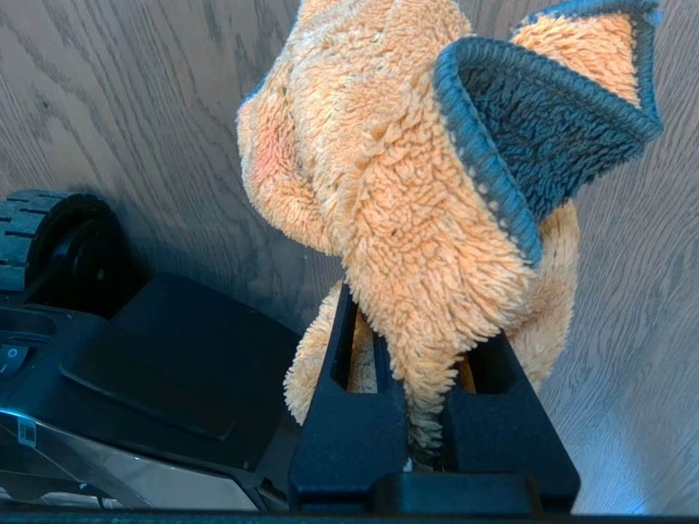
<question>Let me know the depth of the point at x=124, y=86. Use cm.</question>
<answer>Around 39.4 centimetres.</answer>
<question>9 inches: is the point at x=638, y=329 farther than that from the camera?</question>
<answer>yes</answer>
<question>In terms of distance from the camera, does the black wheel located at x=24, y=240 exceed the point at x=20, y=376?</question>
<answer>yes</answer>
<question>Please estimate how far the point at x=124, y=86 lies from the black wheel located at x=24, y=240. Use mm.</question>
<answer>I get 150 millimetres.</answer>
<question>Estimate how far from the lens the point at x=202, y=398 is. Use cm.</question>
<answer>The point at x=202, y=398 sits about 36.1 centimetres away.</answer>
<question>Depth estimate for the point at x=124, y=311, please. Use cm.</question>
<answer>I'd say 42.5 centimetres.</answer>
